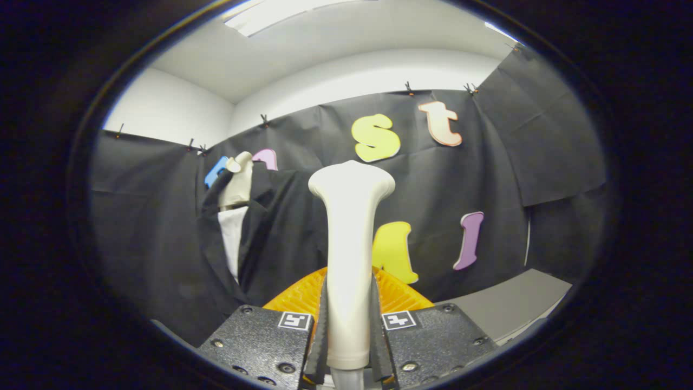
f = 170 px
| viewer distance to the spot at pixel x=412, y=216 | 648 millimetres. |
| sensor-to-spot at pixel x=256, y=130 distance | 856 millimetres. |
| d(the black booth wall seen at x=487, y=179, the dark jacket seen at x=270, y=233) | 827 millimetres. |
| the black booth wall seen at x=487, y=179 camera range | 594 millimetres. |
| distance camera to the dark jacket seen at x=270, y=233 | 275 millimetres. |
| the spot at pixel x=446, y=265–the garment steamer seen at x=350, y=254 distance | 696 millimetres. |
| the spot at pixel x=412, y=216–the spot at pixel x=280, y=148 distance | 723 millimetres. |
